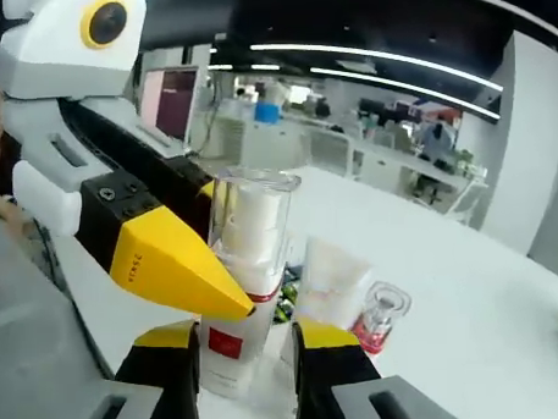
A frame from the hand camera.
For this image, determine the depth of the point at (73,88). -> Around 8.4 cm
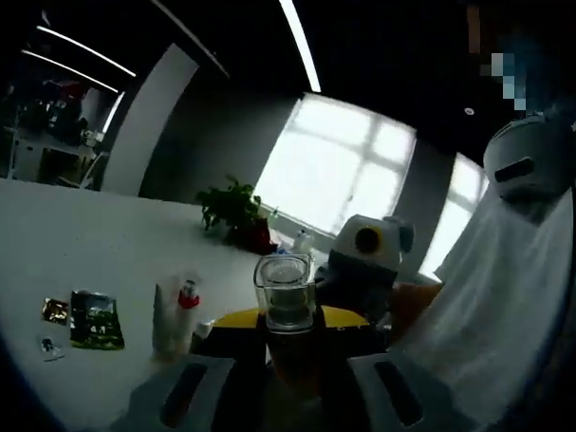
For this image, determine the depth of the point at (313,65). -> Around 173.4 cm
